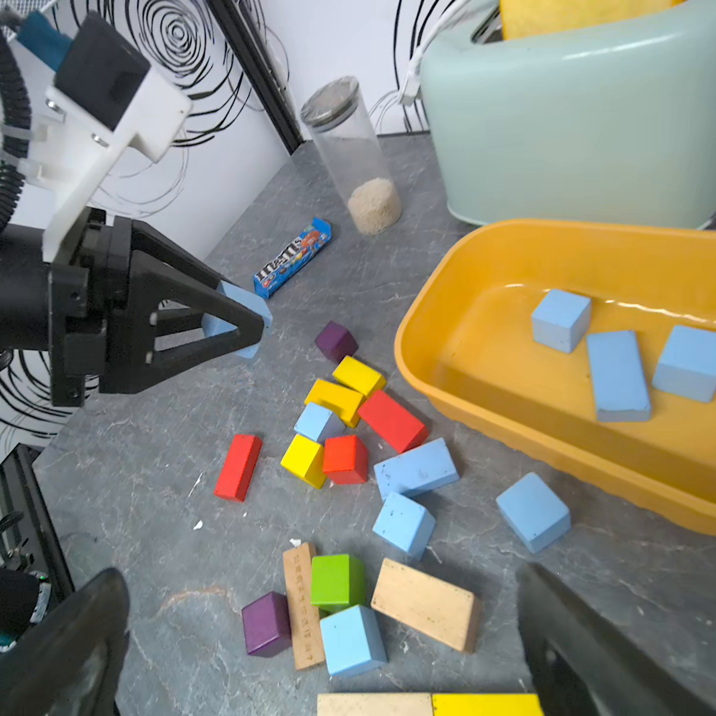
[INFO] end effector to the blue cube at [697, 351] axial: 6 inches.
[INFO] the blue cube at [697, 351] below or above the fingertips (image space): Above.
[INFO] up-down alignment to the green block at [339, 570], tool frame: 6 inches down.
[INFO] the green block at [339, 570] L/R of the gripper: Right.
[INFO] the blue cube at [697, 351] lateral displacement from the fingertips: 9 inches to the right.
